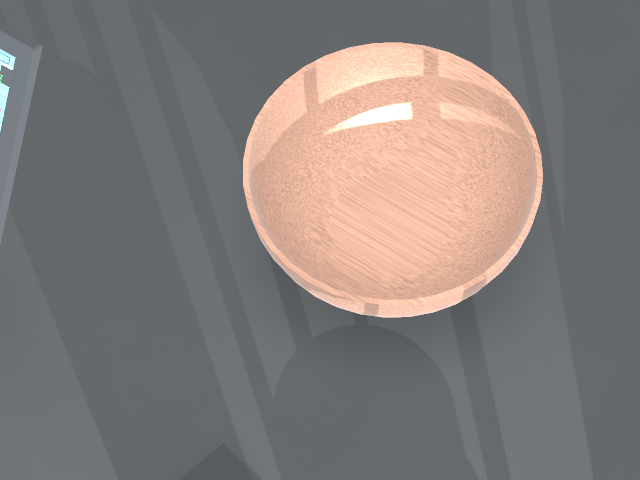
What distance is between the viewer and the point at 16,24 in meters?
1.255

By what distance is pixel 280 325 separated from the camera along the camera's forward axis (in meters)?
1.165

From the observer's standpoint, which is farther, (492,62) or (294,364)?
(492,62)

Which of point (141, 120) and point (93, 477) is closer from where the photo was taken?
point (93, 477)

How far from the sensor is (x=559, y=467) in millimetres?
1127

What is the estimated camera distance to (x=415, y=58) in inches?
46.23

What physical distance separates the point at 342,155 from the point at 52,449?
231mm

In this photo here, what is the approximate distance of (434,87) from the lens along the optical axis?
1187 mm

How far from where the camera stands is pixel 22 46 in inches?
41.03

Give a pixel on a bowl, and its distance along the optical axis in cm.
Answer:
(392,178), 120.2 cm

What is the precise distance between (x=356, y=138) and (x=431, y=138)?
0.138 ft

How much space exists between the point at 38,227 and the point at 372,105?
0.651 ft

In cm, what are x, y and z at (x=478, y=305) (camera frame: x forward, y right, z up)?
(117.0, 8.7, -3.6)

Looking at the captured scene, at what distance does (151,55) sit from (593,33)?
0.846 ft

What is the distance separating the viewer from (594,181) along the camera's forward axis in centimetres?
120.4

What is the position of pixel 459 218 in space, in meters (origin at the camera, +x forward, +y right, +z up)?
(1.188, 0.077, 0.012)

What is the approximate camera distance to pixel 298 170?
1188 mm
